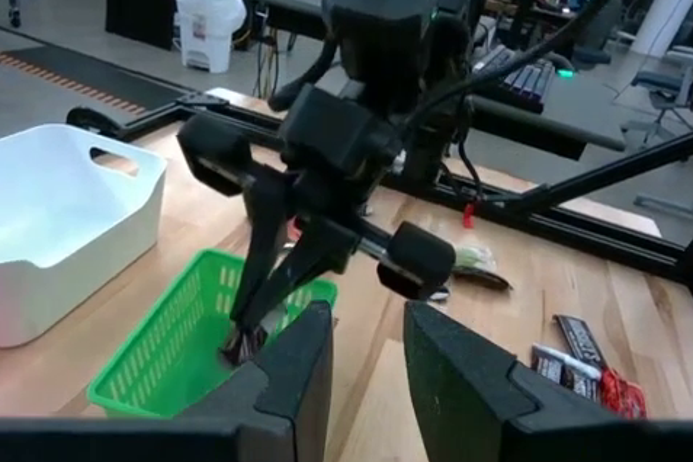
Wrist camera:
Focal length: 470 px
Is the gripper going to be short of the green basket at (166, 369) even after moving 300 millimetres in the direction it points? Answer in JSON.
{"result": false}
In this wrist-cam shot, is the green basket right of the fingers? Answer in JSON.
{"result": false}
